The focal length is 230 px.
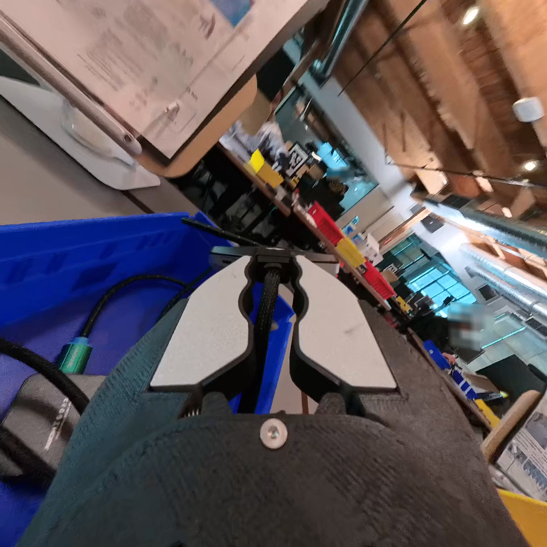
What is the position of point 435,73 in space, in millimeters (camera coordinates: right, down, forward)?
(2302, -2837, 3263)

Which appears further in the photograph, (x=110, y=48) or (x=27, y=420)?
(x=110, y=48)

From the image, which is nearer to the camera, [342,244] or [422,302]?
[342,244]

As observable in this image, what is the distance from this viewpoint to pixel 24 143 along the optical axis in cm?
31.2

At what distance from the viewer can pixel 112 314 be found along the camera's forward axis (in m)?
0.253

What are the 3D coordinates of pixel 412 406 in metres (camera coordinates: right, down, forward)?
(0.035, 0.034, 0.059)

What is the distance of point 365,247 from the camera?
232.5 cm

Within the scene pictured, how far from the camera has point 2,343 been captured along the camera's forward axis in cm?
14.5

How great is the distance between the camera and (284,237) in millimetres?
2152

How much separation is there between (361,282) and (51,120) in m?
1.871

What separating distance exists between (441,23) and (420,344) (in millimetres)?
4166

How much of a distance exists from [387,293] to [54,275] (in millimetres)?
2190

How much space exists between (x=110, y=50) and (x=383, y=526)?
1.605ft

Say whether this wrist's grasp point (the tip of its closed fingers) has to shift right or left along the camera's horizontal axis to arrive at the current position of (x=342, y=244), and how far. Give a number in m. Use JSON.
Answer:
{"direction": "right", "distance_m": 0.554}

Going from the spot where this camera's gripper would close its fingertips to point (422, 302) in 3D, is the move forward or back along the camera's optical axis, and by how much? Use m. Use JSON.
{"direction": "forward", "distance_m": 4.350}

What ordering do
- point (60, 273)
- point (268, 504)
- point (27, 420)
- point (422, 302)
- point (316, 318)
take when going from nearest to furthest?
point (268, 504) → point (316, 318) → point (27, 420) → point (60, 273) → point (422, 302)

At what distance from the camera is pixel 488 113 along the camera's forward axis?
3.412 m

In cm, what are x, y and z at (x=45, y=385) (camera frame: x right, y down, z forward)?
(-16.6, 8.2, 16.7)

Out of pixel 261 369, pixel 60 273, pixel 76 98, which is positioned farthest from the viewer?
pixel 76 98

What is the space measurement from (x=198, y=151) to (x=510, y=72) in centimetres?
377.0

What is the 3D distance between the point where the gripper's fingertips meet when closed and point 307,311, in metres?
0.062

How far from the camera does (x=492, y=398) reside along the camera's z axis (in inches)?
128.03

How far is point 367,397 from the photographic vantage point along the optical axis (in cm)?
6.1

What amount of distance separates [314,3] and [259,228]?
7.641ft

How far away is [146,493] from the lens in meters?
0.042

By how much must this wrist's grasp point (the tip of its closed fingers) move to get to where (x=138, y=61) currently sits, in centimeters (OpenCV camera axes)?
(-18.7, -28.4, 17.1)

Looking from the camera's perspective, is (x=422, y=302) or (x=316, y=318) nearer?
(x=316, y=318)
